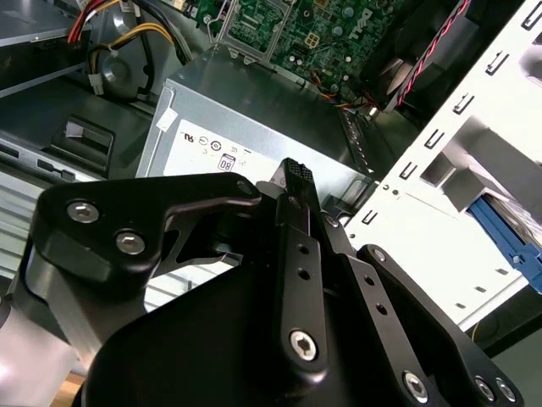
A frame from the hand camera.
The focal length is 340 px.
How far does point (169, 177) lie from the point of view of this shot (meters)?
0.100 m, roughly.
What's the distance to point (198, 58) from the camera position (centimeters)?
Depth: 24.2 cm.
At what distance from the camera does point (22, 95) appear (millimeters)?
That's 266 mm.
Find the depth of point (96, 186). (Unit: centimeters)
Estimated at 8.3 cm.
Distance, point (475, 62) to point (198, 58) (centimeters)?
Looks like 17.6 cm.
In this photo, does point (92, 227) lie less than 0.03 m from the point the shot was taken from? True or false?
False.
